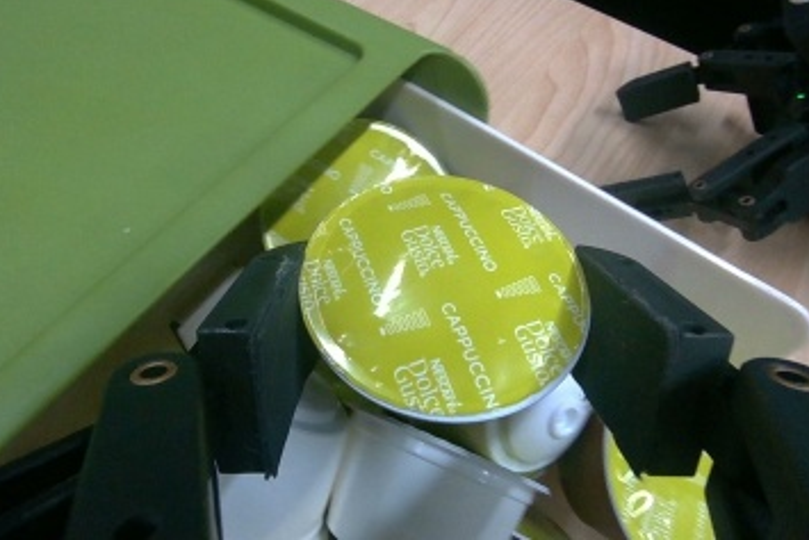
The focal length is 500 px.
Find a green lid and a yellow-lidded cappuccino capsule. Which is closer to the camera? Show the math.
Green lid: pixel (121, 112), depth ≈ 10.5 cm
Yellow-lidded cappuccino capsule: pixel (372, 156), depth ≈ 13.3 cm
Compare the depths: 10.5 < 13.3
Closer to the camera: green lid
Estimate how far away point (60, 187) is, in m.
0.09
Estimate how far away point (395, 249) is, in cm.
8.3
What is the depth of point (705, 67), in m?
0.27
